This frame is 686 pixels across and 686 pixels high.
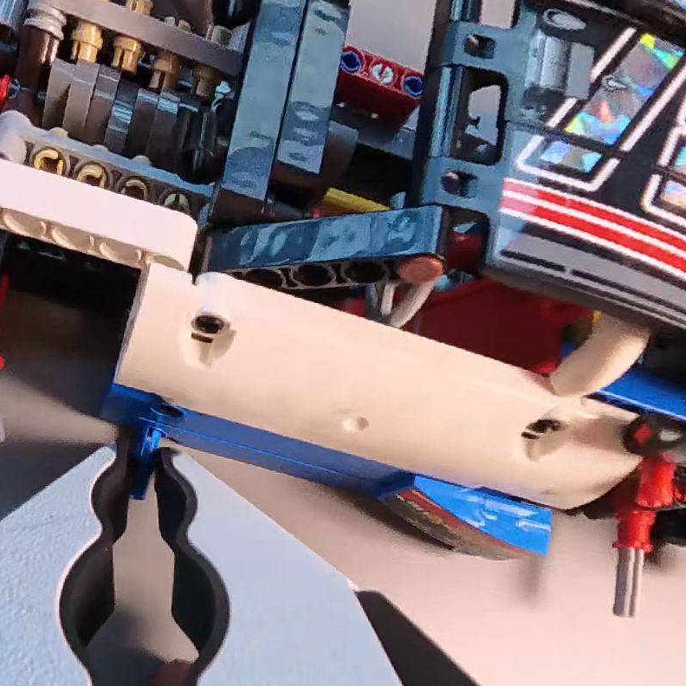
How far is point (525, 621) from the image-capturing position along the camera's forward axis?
176 mm

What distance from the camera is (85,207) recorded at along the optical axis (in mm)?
112

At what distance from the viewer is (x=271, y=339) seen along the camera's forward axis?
0.119 metres

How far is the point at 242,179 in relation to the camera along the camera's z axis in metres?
0.124

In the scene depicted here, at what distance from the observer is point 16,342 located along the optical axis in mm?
145

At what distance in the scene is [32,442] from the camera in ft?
0.455

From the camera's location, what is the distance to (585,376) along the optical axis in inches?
5.09

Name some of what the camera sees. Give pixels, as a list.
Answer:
- car [353,190]
- small blue pin [142,450]

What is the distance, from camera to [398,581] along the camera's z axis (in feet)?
0.540
